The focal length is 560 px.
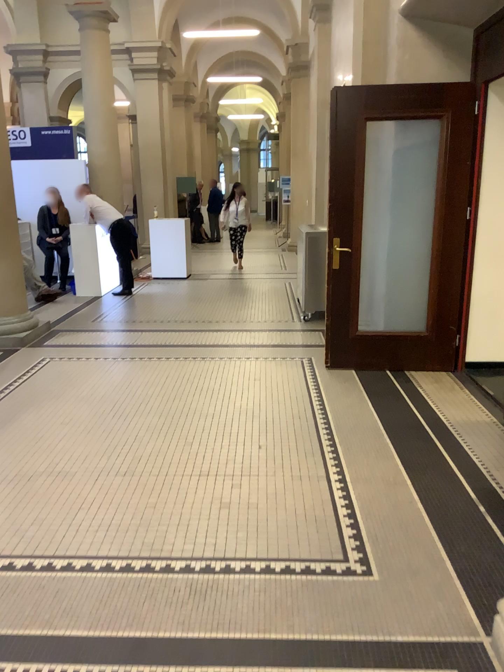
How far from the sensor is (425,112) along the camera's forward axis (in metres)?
4.18

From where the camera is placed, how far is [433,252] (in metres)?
4.48

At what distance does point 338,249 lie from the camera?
4375 millimetres

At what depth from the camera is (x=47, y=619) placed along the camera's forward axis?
1.94 m

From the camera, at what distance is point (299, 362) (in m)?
4.75

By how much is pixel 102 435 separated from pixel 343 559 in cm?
172

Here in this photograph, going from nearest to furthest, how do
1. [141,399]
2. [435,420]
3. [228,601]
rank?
[228,601] → [435,420] → [141,399]

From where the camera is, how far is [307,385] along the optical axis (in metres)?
4.21

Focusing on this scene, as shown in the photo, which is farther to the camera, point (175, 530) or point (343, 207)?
point (343, 207)

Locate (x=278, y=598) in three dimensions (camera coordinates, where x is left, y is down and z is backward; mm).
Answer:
(-100, 988, -2039)

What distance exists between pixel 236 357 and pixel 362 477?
2250 millimetres

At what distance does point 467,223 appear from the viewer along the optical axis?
422cm

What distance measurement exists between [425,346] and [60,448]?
292cm

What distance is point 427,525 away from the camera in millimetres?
2465

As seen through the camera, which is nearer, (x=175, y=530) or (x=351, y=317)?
(x=175, y=530)

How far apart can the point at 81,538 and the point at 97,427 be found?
1.14 m

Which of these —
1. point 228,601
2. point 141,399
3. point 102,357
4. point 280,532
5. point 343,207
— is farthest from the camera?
point 102,357

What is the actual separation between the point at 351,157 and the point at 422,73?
853 millimetres

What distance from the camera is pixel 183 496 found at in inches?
106

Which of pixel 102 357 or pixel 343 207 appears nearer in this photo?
pixel 343 207

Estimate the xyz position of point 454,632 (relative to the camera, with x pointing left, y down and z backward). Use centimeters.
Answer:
(-68, 102, -187)

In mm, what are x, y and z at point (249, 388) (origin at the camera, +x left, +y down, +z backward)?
(12, 448, -4164)

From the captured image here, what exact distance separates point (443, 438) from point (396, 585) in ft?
4.43
